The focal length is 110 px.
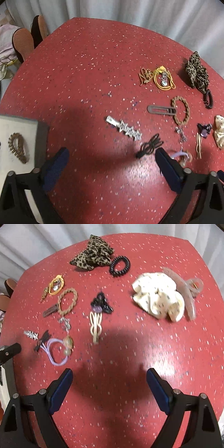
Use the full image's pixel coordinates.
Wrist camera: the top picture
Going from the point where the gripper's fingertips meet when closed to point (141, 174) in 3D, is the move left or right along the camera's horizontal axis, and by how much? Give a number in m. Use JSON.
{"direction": "right", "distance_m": 0.047}

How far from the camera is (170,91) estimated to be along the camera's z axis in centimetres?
19.7

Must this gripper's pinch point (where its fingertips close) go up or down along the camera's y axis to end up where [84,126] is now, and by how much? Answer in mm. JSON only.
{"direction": "up", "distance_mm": 20}

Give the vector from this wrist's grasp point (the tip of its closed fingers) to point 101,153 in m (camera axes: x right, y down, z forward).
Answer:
(-0.015, 0.021, 0.025)

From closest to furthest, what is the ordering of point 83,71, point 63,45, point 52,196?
point 52,196 < point 83,71 < point 63,45

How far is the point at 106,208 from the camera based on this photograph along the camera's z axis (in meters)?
0.122

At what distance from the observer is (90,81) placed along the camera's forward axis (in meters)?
0.190

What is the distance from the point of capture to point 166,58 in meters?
0.232

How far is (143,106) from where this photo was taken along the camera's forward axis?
0.595ft

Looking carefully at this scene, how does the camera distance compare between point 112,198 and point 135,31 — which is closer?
point 112,198

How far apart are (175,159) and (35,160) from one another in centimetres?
22.9

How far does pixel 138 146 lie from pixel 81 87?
0.140 metres

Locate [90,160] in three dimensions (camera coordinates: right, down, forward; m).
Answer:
(-0.033, 0.073, 0.148)

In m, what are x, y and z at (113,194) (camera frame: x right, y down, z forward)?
(0.002, 0.130, 0.133)

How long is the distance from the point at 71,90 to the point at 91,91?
39mm

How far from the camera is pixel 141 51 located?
0.748 ft

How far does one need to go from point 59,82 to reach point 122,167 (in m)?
0.191

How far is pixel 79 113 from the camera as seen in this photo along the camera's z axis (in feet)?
0.556

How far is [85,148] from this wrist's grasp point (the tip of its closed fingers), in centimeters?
4.9

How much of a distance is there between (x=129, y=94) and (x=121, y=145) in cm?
8.9

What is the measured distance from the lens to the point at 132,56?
219mm

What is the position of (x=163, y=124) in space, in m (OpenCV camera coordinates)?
(0.090, 0.022, 0.174)

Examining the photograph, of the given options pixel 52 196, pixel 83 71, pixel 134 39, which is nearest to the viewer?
pixel 52 196

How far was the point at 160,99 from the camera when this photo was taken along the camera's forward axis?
0.189m

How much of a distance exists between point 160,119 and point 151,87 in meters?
0.065

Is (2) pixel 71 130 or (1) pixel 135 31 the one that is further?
(1) pixel 135 31

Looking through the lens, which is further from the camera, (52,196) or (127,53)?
(127,53)
